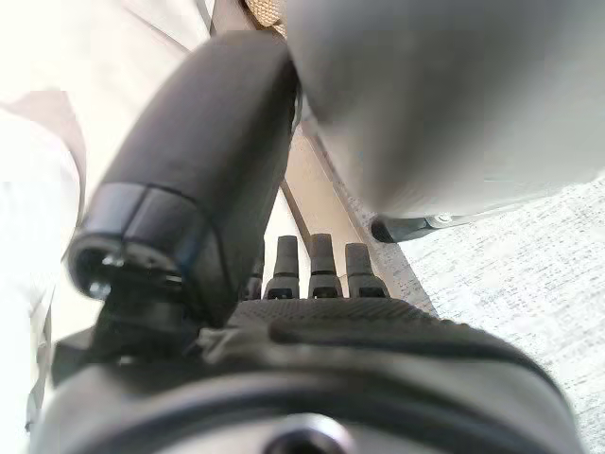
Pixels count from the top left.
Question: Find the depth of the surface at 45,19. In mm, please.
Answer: The camera is 392mm from the surface at 45,19.

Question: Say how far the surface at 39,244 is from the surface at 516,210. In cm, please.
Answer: Roughly 73.3cm.

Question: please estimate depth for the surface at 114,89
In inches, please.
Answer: It's roughly 13.8in from the lens.

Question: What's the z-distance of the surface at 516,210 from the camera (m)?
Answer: Depth: 0.530m.

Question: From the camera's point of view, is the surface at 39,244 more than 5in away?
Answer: yes

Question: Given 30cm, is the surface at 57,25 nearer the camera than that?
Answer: no

